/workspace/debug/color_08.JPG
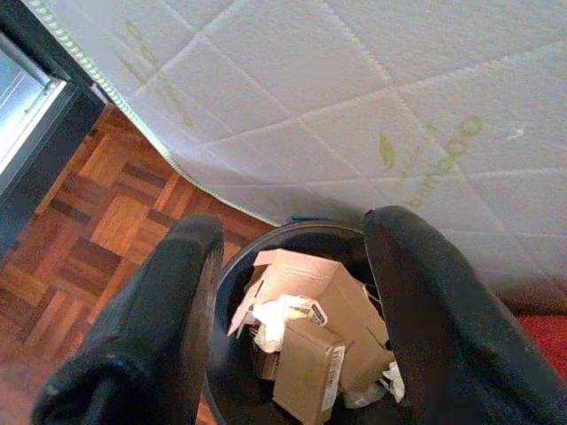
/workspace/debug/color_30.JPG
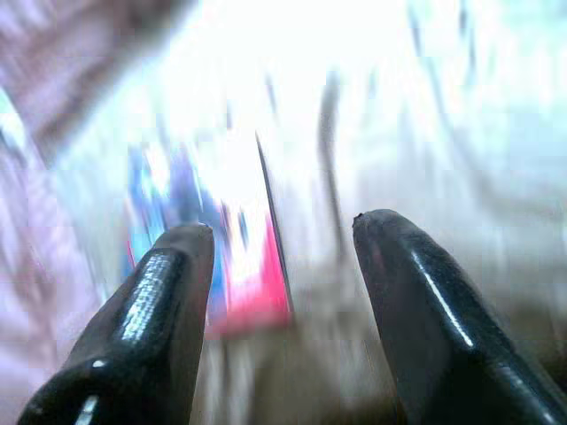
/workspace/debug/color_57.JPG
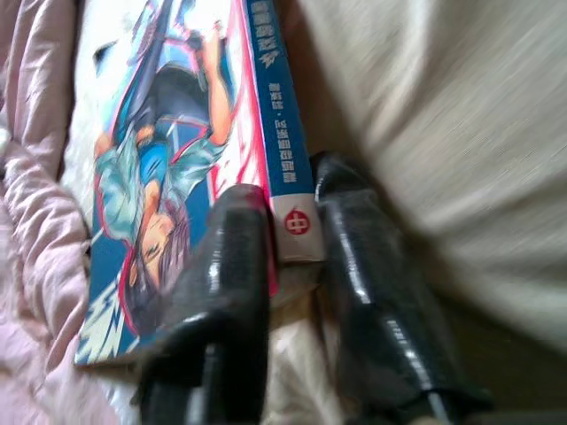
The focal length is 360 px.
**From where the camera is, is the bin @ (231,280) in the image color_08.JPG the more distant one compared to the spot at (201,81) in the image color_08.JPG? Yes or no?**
Yes.

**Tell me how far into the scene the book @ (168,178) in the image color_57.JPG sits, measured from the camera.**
16.5 cm.

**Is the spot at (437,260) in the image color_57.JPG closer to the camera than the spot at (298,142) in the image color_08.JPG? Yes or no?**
Yes.

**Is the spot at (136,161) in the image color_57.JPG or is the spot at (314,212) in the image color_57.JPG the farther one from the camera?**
The spot at (136,161) in the image color_57.JPG.

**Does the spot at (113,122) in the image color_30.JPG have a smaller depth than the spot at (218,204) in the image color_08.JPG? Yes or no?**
Yes.

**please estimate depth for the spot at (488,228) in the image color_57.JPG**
7.2 cm.

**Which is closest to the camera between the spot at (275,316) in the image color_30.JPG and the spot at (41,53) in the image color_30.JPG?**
The spot at (275,316) in the image color_30.JPG.

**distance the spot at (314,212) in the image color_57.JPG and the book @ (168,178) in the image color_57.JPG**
9.9 cm.

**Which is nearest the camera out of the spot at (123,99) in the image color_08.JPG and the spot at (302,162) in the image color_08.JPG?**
The spot at (302,162) in the image color_08.JPG.

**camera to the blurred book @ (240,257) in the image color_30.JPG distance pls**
34.0 cm.

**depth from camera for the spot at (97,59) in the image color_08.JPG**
38.3 cm.

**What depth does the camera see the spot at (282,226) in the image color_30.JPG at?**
35.3 cm.

